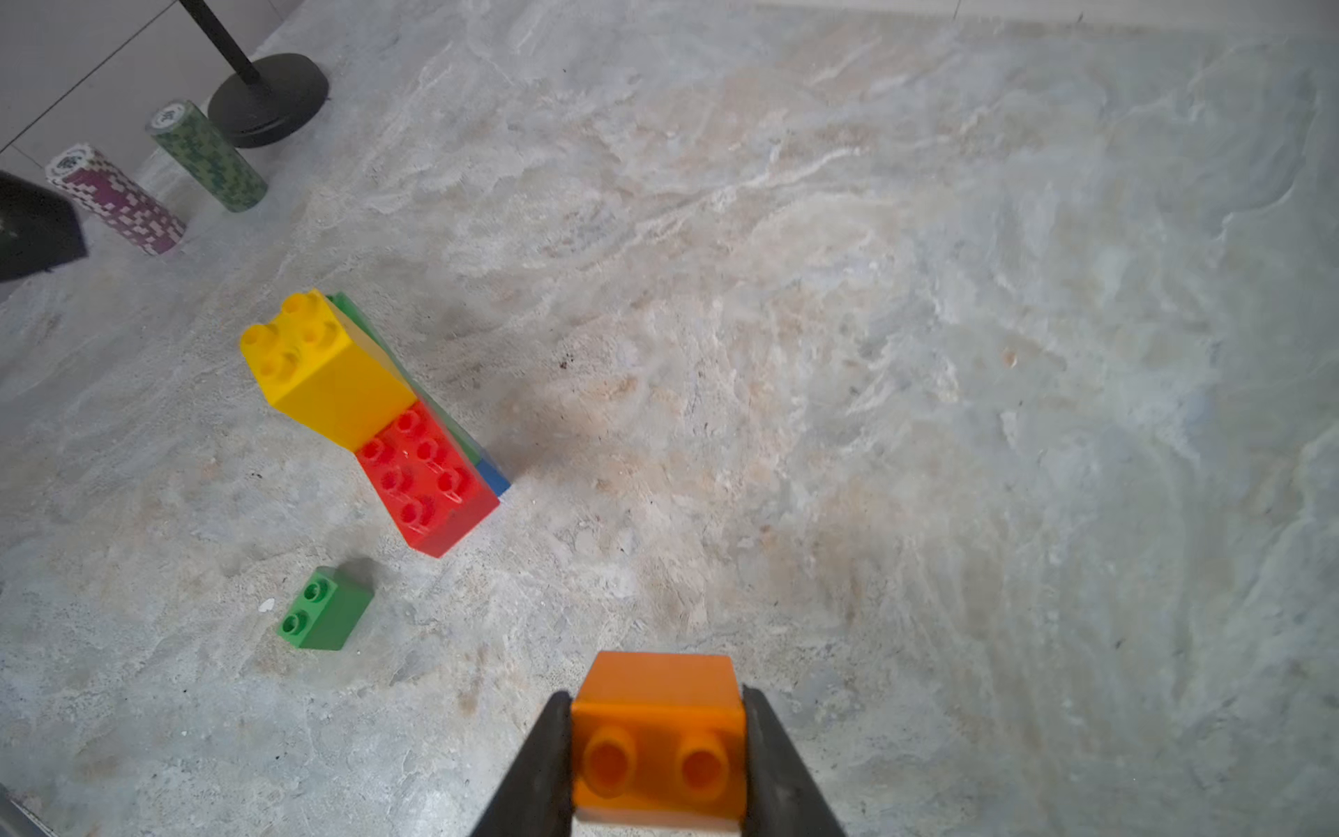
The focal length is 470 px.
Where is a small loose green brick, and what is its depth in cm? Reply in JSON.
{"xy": [326, 608], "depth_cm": 23.8}
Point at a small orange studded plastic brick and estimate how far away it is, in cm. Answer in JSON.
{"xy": [660, 731], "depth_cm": 8.1}
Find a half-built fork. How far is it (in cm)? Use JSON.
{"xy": [386, 428], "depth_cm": 18.4}
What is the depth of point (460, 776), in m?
0.225
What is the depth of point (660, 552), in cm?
25.5
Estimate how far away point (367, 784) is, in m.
0.229
